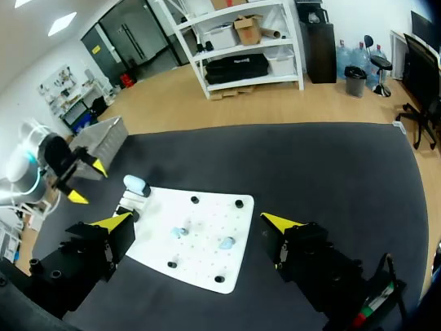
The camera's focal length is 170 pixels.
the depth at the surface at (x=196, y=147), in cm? 40
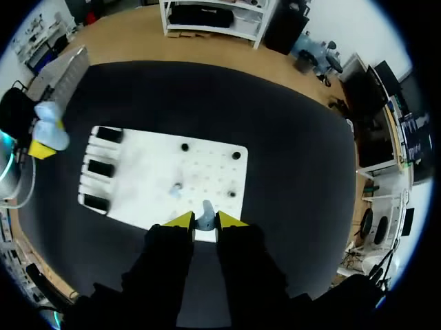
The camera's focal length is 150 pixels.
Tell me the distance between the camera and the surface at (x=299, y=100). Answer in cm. 28
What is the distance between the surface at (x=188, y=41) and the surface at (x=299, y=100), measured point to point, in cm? 168
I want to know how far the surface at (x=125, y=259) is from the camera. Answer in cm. 18
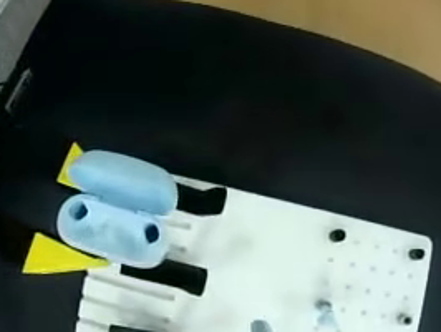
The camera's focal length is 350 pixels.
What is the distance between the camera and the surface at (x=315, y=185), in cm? 30
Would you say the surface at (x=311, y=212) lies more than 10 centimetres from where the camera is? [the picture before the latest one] yep
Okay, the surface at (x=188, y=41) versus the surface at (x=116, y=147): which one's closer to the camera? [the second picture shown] surface at (x=116, y=147)
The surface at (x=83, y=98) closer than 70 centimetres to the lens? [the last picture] yep
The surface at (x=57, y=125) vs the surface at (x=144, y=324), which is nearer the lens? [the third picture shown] surface at (x=144, y=324)
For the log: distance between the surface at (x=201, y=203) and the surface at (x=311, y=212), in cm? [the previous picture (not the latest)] 22
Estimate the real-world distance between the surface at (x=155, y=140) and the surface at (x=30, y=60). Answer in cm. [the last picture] 19
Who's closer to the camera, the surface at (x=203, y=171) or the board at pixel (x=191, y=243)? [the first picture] board at pixel (x=191, y=243)
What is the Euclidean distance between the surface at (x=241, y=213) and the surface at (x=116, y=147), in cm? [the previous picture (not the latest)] 24
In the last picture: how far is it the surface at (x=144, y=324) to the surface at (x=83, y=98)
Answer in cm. 22
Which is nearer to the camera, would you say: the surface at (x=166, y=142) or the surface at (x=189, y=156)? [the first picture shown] surface at (x=189, y=156)
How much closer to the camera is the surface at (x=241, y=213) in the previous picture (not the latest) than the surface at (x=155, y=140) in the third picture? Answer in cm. 9
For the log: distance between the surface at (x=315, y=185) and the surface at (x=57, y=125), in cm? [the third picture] 25
